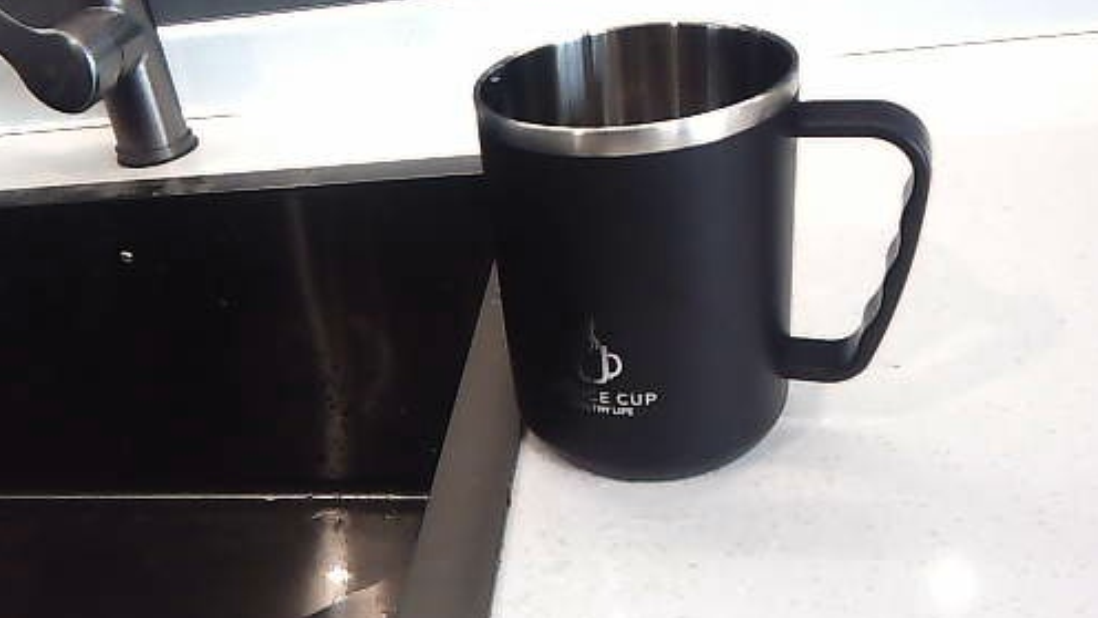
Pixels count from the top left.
Query: So the gripper opens to 30 cm. Is the mug @ x=636, y=142 too wide for it?
Result: no
Query: i need to know: does the faucet @ x=100, y=52 go farther from the camera or closer to the camera when it's moved to the mug @ x=636, y=142?
Result: closer
Query: Going by the photo, to move the mug @ x=636, y=142 to where the faucet @ x=100, y=52 is, would you go right or left?
Result: left
